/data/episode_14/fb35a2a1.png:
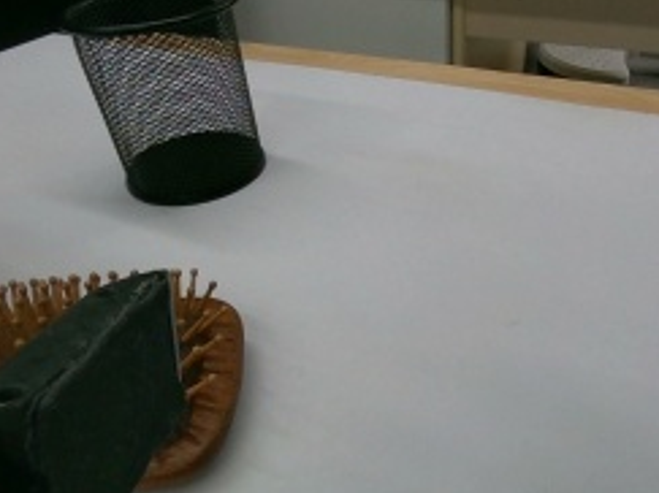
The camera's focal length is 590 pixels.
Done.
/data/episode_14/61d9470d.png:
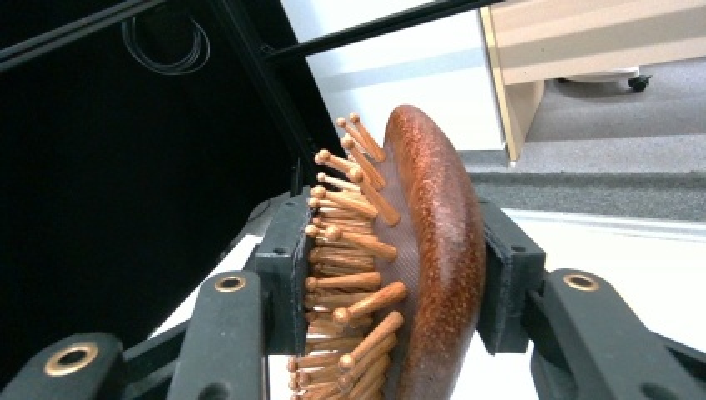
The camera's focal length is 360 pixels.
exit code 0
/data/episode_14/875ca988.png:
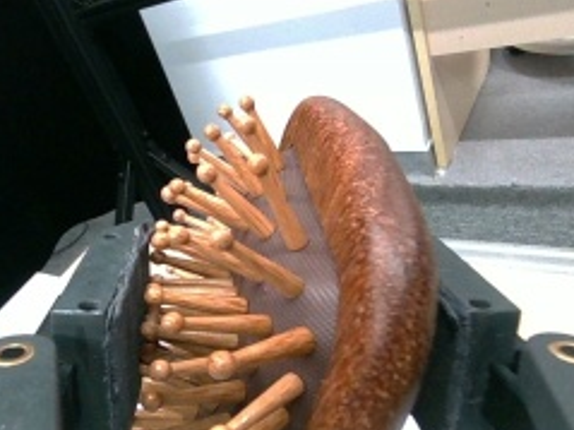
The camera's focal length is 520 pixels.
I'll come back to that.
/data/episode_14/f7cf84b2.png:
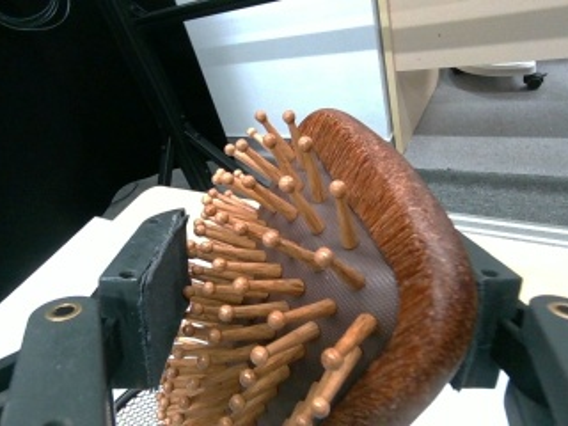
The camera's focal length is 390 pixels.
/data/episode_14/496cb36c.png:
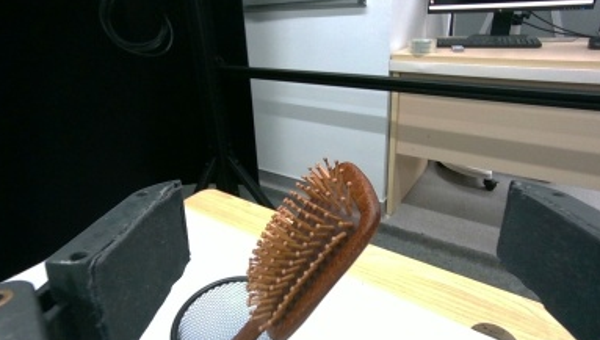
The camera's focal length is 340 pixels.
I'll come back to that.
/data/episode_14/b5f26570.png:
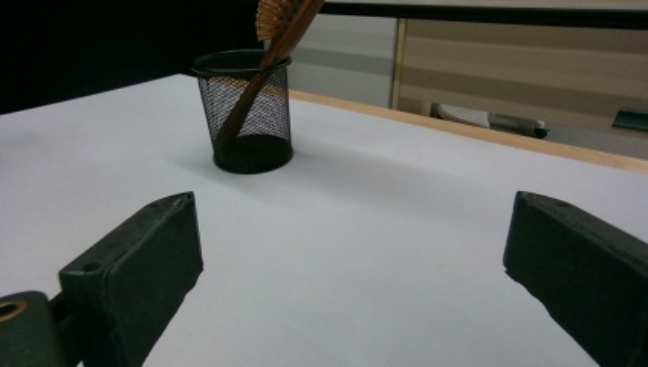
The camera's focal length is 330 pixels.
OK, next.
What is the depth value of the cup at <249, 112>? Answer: 28.9 cm
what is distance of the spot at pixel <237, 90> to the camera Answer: 27.7 cm
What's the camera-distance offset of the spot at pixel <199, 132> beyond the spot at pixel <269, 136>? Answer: 10.0 cm
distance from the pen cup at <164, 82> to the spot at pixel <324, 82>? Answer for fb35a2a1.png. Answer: 19.6 cm
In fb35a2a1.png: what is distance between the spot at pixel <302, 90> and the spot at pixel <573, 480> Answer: 35.9 cm
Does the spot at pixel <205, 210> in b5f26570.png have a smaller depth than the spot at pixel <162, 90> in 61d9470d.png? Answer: yes
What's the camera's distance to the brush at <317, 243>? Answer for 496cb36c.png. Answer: 20.6 cm
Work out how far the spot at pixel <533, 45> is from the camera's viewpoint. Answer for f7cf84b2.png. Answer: 107.3 cm
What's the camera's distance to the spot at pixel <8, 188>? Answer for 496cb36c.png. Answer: 113.3 cm
